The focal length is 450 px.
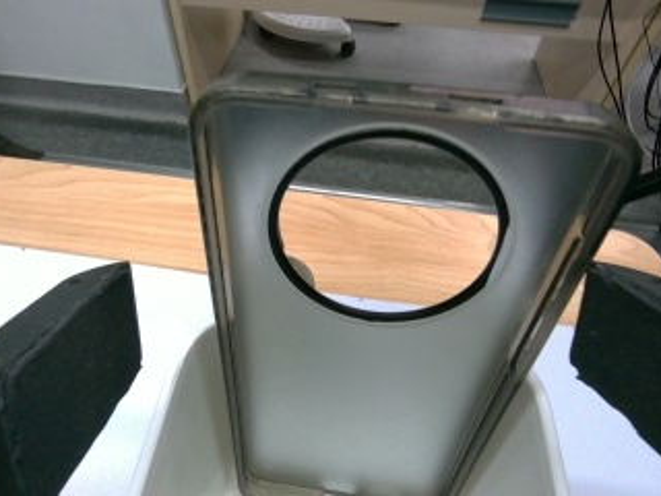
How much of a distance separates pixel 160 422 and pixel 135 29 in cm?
138.7

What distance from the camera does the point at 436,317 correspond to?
10.8 cm

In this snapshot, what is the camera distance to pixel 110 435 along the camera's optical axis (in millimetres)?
193

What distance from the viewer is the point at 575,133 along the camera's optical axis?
7.7 cm

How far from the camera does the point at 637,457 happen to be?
20.2 cm

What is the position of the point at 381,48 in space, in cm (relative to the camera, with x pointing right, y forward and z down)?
(19.4, 173.0, -76.8)

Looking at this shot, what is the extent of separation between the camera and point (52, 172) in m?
0.332

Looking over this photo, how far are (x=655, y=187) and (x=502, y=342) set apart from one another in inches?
45.89

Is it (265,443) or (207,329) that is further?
(265,443)

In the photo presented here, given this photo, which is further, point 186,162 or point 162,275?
point 186,162

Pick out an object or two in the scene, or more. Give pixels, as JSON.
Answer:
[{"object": "translucent phone case", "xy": [393, 311]}]

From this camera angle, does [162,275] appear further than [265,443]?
Yes

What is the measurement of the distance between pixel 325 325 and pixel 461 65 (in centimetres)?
176.9

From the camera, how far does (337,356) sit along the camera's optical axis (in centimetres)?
12.0

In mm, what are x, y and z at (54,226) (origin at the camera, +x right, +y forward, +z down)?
(-187, 296, -15)

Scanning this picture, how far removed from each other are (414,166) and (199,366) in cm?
127.1

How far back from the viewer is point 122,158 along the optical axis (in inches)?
50.69

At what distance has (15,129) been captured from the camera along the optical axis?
1.344 meters
